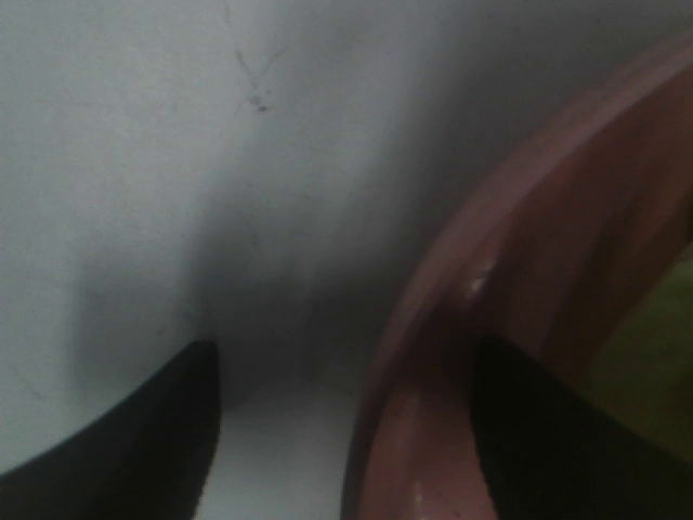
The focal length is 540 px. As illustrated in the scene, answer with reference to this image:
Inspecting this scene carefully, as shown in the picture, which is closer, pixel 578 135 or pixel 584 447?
pixel 584 447

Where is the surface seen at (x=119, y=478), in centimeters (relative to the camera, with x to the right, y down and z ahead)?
(-2.8, 3.0, 6.9)

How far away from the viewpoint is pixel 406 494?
0.436ft

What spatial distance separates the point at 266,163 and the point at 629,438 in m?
0.080

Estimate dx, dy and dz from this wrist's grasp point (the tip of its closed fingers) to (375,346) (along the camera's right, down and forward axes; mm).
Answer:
(7, -6, 7)

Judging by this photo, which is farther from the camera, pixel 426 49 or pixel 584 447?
pixel 426 49

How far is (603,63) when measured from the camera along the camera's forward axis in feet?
0.369

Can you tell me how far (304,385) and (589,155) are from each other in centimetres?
8.1

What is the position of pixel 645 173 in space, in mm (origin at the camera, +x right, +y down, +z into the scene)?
(61, -13, 111)

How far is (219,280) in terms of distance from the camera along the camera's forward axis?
120 millimetres

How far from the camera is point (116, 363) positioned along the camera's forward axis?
12.3cm

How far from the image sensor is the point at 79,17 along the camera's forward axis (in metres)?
0.103

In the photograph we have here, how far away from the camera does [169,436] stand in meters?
0.088

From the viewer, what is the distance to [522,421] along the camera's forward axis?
0.309ft

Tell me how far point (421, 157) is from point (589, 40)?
0.041 metres

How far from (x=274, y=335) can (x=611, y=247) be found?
2.98 inches

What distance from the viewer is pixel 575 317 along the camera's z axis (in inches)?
4.70

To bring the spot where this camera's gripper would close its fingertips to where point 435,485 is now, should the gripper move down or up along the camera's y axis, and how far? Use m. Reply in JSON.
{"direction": "down", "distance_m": 0.028}

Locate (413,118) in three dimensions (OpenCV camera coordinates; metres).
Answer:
(0.014, -0.025, 0.113)

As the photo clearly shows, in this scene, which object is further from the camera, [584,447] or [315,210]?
[315,210]

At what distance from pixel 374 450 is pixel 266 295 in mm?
45

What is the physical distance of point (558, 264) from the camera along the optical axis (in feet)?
0.386

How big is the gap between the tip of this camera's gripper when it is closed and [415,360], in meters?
0.016

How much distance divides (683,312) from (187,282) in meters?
0.104

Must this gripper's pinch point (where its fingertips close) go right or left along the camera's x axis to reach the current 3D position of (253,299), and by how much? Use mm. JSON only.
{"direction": "left", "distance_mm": 21}
